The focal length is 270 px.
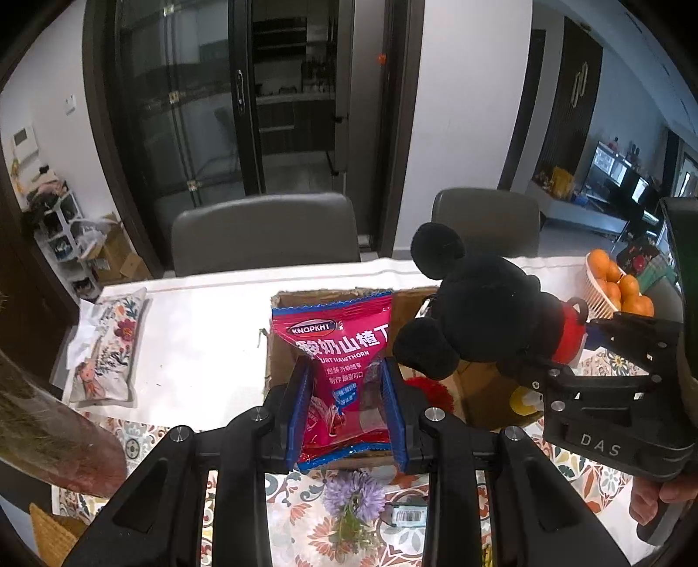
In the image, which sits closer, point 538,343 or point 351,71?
point 538,343

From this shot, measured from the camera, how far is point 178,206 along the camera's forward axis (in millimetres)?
1244

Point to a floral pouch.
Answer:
(109,348)

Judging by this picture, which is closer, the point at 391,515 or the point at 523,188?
the point at 391,515

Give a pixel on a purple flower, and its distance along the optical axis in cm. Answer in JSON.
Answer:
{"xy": [353, 492], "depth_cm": 21.4}

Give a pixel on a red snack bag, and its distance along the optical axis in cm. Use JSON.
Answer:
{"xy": [340, 344], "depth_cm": 11.0}

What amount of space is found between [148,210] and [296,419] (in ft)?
5.55

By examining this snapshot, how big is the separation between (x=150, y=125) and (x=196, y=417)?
54.61 inches

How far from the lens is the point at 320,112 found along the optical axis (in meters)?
2.42

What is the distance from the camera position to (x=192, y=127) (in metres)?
0.94

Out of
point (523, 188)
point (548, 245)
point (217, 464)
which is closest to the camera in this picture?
point (217, 464)

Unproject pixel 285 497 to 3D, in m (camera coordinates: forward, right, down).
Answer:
(0.241, -0.070, 0.231)

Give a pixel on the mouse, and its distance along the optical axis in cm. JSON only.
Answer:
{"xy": [485, 305], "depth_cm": 11.8}

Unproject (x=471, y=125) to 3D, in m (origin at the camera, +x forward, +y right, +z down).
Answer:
(1.009, 0.614, -0.835)

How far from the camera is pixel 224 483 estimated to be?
0.05 meters

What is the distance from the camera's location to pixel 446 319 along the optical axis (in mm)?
129

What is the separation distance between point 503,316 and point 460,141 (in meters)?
1.33

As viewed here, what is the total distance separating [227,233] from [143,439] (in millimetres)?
387

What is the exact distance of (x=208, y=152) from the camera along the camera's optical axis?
1.07 m

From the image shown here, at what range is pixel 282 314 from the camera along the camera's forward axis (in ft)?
0.36

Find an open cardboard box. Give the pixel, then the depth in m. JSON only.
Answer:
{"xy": [485, 391], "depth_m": 0.274}

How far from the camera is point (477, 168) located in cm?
119.3
